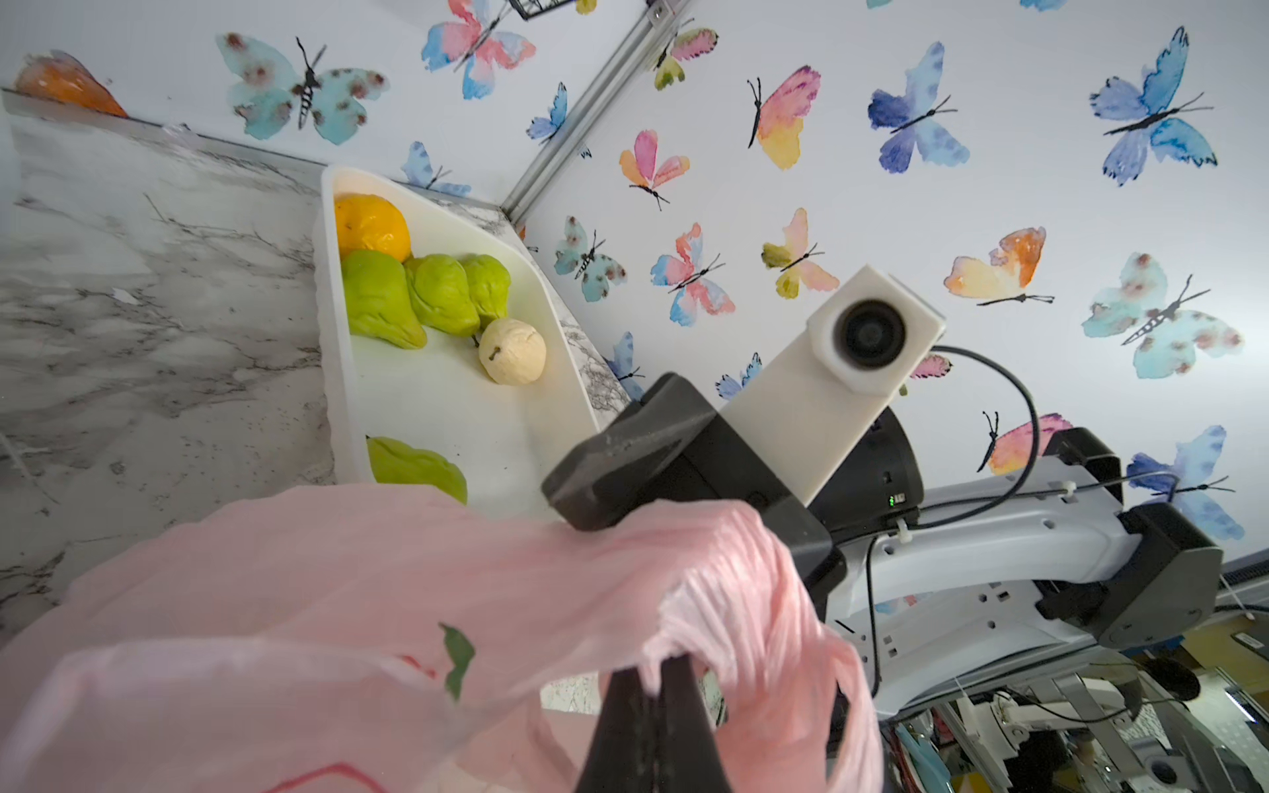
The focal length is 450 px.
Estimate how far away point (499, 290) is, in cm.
51.5
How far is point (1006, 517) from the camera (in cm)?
27.7
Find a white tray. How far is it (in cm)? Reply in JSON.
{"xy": [425, 398], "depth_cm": 42.0}
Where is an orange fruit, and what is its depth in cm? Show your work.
Location: (372, 226)
Edges: (372, 195), (372, 250)
Size in pixels = 250 - 195 = 55 px
Actual size: about 4.9 cm
Depth = focal length * actual size / size in pixels = 450 * 4.9 / 55 = 40.1 cm
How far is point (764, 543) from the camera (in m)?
0.104
